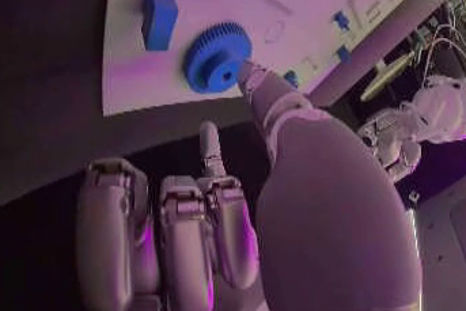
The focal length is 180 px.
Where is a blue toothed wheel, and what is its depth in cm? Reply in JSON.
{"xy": [213, 60], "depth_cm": 12.3}
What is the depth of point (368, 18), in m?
0.214
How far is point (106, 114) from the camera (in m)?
0.114
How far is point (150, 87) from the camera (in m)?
0.126
